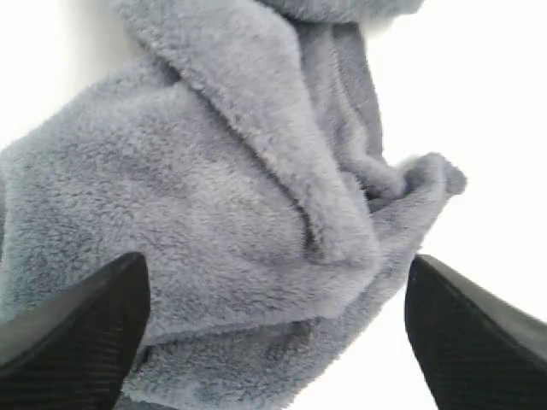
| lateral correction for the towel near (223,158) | Left |
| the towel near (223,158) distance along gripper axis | 0.06 metres |
